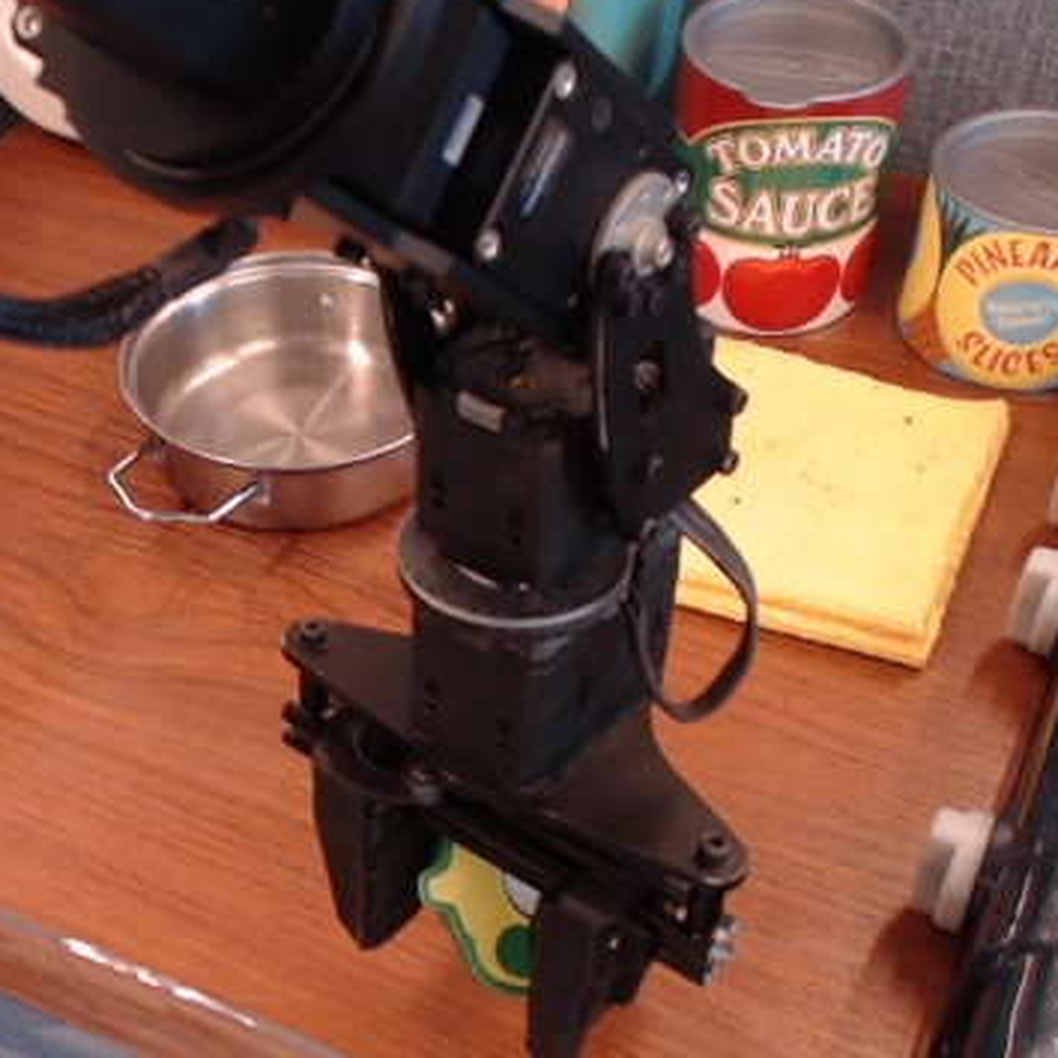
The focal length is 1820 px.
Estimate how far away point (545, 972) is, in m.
0.34
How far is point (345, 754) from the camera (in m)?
0.35
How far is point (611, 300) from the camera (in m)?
0.26
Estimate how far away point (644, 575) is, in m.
0.32
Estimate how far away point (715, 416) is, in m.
0.30
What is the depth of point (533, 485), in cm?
28.3
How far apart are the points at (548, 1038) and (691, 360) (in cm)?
14.0
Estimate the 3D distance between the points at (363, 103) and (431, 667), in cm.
14.5
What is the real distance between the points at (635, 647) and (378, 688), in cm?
5.0
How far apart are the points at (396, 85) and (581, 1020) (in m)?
0.20
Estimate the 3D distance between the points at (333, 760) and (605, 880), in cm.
5.9
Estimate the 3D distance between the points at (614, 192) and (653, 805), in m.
0.12
